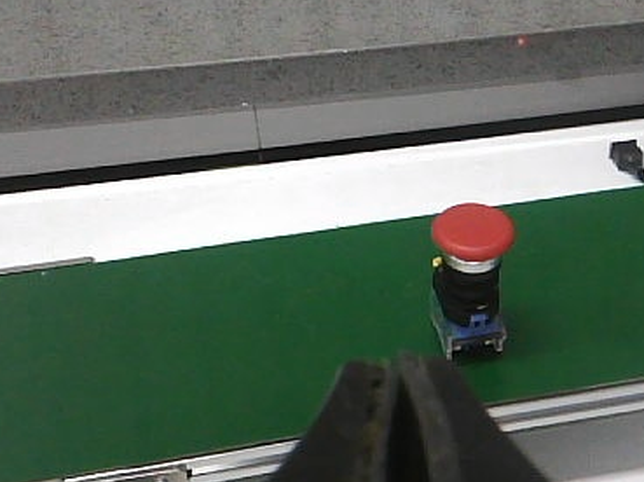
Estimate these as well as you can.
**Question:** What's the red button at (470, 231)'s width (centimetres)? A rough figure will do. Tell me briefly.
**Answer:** Measured across, the red button at (470, 231) comes to 4 cm.

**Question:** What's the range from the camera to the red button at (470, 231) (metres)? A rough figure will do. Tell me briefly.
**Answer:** From the viewpoint of this photo, the red button at (470, 231) is 0.39 m away.

